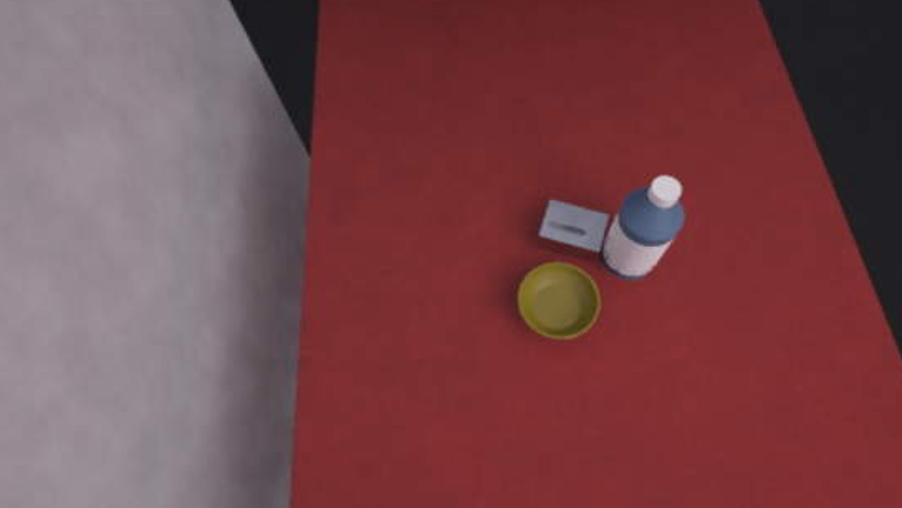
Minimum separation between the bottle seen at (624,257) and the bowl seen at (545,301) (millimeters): 38
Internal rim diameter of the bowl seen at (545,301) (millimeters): 93
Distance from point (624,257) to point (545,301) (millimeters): 110
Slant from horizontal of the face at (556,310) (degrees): 0
